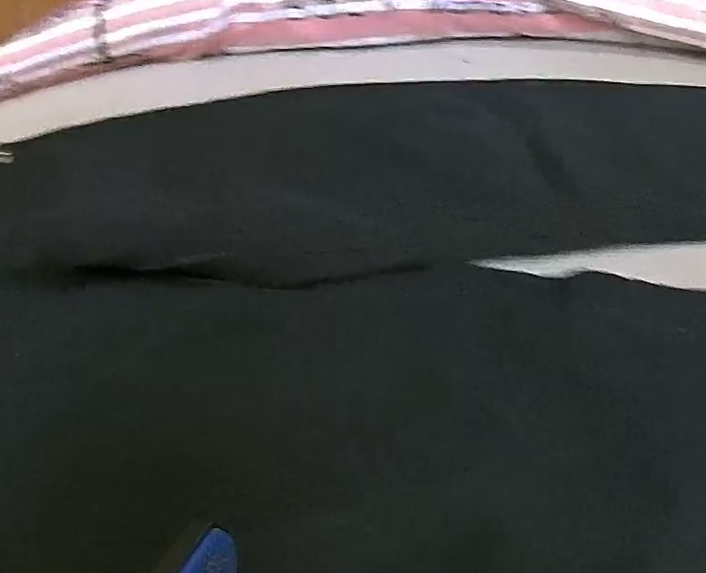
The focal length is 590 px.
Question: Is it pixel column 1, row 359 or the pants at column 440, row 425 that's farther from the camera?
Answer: pixel column 1, row 359

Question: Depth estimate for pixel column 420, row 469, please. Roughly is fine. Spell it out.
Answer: twenty centimetres

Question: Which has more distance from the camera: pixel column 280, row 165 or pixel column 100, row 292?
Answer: pixel column 280, row 165

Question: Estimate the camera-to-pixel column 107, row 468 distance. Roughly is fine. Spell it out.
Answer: twenty-two centimetres

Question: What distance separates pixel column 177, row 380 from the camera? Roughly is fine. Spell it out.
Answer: twenty-four centimetres

